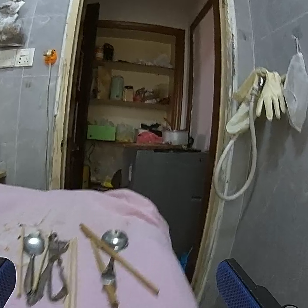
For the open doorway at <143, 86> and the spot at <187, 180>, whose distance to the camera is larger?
the open doorway at <143, 86>
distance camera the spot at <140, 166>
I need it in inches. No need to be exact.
around 53 in
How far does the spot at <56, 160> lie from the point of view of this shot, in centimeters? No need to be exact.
around 93 cm
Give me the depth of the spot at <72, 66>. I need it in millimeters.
around 958 mm
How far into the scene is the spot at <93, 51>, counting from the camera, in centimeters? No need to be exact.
around 188 cm
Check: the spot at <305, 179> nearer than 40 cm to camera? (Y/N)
N
